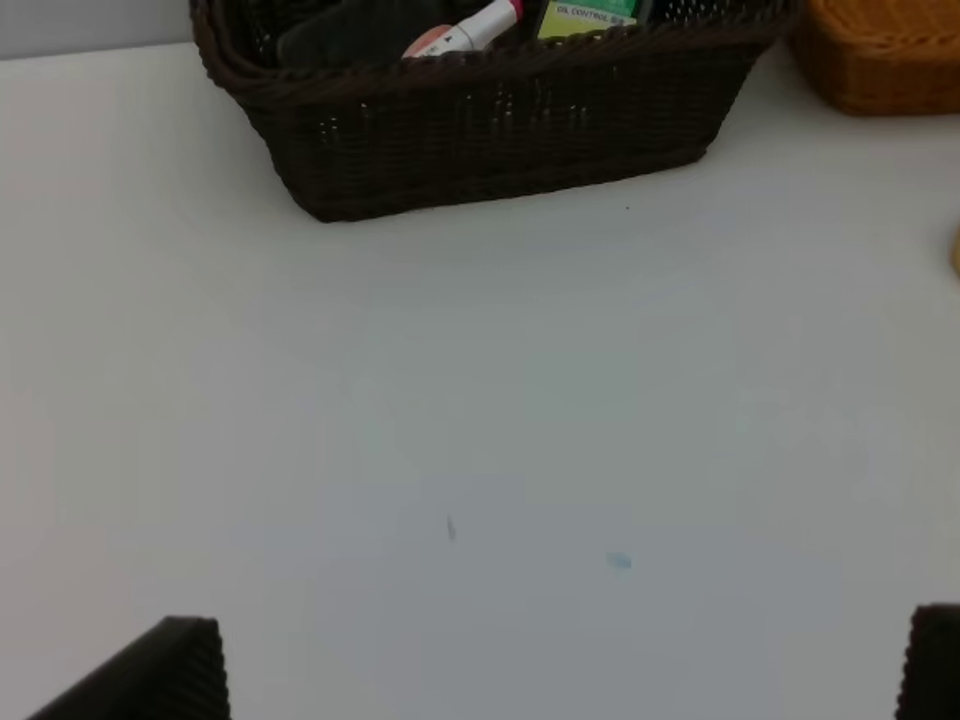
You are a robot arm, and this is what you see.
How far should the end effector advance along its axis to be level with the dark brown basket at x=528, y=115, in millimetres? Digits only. 415
